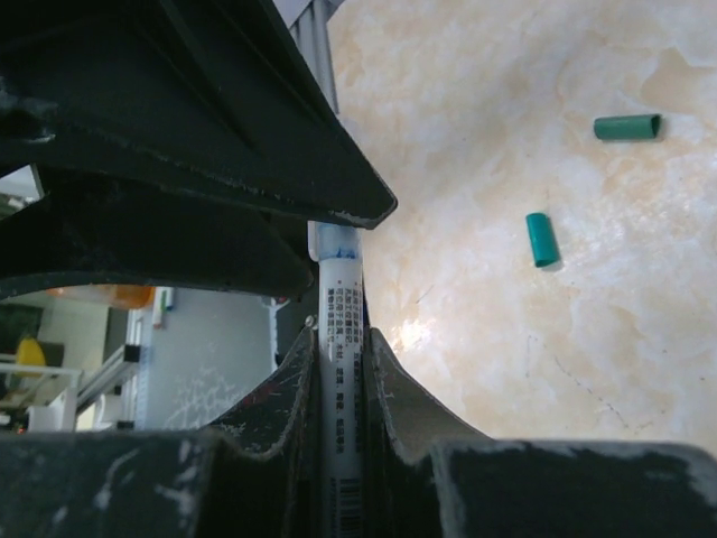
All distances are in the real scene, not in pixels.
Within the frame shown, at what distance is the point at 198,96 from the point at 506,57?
284 mm

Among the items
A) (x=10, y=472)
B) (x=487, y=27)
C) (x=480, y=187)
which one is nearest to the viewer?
(x=10, y=472)

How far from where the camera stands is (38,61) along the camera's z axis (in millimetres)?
95

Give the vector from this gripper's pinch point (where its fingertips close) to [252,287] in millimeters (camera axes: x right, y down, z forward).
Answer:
(-33, -15, 19)

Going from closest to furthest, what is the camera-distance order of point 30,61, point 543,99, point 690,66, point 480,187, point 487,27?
point 30,61
point 690,66
point 543,99
point 480,187
point 487,27

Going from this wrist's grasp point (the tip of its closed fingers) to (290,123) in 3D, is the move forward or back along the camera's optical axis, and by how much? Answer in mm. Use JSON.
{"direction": "back", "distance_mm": 31}

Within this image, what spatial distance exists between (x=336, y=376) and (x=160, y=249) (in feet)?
0.29

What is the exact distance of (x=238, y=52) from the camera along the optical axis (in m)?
0.12

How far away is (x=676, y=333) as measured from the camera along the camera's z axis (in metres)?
0.22

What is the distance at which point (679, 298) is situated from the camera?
0.729 ft

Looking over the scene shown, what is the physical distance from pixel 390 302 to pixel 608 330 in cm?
16.3

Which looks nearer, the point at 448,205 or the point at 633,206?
the point at 633,206

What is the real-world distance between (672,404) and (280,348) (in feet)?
1.07

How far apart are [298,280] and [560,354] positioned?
16.0 cm

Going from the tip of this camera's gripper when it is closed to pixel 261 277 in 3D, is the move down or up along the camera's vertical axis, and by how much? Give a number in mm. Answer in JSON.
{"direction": "up", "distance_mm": 19}

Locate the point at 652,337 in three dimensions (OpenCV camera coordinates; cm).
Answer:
(14.0, 3.3, 22.7)

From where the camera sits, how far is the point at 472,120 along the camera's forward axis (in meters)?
0.35

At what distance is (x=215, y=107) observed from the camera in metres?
0.11

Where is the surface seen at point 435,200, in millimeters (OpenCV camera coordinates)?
(57, -51, 358)

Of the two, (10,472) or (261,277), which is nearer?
(10,472)

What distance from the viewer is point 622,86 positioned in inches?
10.44

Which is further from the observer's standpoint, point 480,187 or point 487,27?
point 487,27

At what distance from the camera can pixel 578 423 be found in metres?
0.24

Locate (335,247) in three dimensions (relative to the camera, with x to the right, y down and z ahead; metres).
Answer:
(-0.006, -0.006, 0.127)

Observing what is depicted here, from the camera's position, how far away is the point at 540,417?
261 millimetres

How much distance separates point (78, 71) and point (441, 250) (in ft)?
0.89

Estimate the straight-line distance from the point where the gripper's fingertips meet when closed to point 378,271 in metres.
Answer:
0.24
